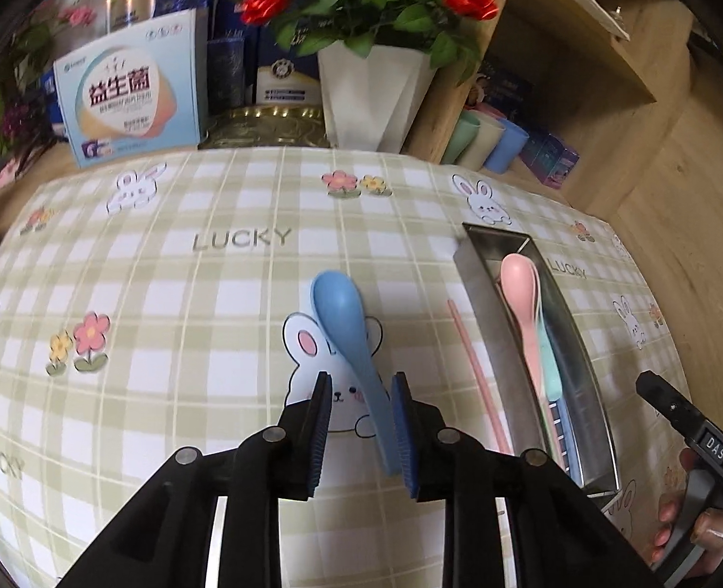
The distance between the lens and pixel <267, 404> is 17cm.
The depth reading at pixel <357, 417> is 18cm.
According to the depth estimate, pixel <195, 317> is 20cm from the camera.
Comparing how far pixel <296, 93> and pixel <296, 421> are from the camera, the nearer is pixel <296, 421>.
